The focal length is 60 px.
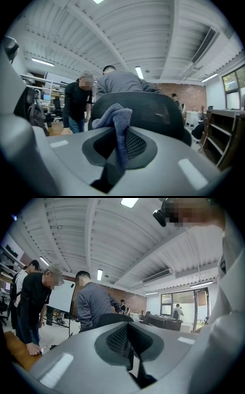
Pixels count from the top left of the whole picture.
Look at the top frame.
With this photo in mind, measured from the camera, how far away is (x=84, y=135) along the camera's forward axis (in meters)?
0.056

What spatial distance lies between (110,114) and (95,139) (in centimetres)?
4.3

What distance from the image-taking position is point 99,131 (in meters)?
0.073

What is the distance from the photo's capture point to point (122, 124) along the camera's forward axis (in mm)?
86

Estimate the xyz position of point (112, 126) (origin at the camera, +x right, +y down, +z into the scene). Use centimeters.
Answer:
(-1.8, 5.4, 9.1)

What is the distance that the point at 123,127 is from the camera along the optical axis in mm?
86

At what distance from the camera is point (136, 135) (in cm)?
6.6

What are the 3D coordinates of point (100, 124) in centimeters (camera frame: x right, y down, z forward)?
(-3.7, 5.0, 8.9)

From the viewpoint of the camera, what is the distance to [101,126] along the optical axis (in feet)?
0.294

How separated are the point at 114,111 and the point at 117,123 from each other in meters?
0.019

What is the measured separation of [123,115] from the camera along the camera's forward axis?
3.45 inches

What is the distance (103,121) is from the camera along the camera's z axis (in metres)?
0.089

